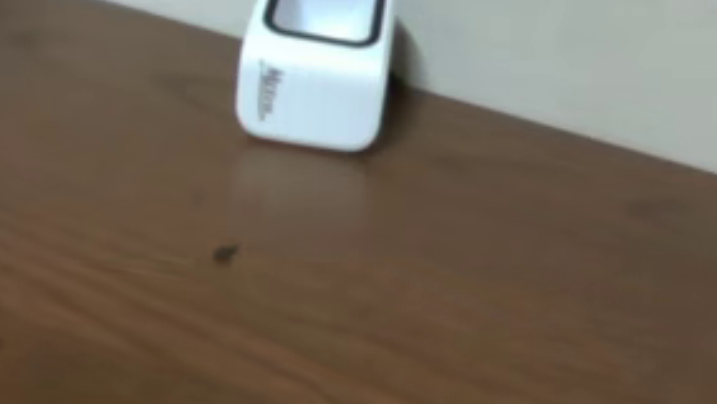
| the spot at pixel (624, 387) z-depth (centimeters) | 36.4 |
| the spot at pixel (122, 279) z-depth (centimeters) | 39.8 |
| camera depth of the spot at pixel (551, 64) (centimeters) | 58.9 |
